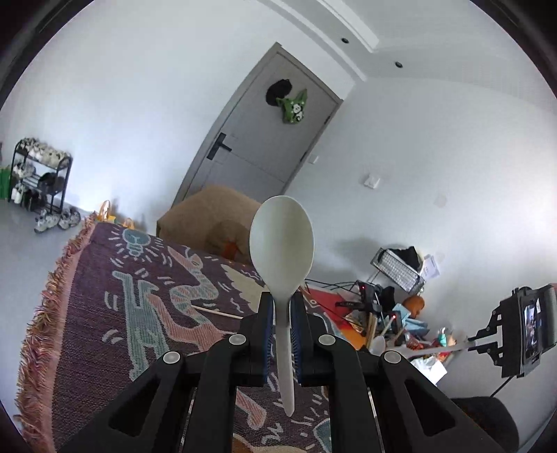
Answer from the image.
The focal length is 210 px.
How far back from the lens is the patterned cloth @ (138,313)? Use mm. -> 271 millimetres.
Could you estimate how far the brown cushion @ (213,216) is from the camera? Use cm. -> 76.9 centimetres.
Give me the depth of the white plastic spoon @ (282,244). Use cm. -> 11.6 centimetres.
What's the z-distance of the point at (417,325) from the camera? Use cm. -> 71.0 centimetres.
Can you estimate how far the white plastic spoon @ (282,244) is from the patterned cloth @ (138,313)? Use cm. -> 29.4 centimetres.
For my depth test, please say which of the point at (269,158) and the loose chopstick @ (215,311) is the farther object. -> The point at (269,158).
